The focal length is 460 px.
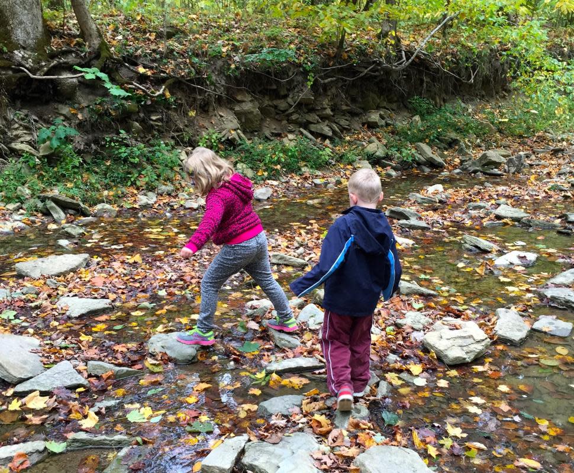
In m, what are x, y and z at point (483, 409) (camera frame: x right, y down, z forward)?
(1.26, 1.11, 2.93)

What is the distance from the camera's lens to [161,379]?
10.9ft

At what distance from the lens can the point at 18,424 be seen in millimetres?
2820

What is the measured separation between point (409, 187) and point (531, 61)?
7018 mm

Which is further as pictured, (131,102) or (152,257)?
(131,102)

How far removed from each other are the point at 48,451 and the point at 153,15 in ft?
39.0

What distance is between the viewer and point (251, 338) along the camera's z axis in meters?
3.97

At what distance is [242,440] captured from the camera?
2506mm

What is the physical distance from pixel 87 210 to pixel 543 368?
284 inches

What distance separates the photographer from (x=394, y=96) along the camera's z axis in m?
15.9

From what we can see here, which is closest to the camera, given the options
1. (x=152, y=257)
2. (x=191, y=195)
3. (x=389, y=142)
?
(x=152, y=257)

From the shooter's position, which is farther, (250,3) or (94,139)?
(250,3)

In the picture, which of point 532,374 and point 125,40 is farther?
point 125,40

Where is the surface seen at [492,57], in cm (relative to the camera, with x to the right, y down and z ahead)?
(832, -728, 1855)

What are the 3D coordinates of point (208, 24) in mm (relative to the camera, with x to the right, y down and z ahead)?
(-2157, -5828, 12570)

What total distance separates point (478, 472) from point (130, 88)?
9874mm

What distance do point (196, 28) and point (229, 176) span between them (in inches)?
395

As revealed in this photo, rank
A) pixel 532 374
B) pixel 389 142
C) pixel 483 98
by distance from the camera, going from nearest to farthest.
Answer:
pixel 532 374, pixel 389 142, pixel 483 98

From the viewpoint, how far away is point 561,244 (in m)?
6.29

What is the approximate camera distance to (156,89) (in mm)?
10531

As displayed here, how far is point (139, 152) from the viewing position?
382 inches

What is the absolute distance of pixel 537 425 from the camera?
9.02ft

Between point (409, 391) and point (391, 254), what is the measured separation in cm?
100
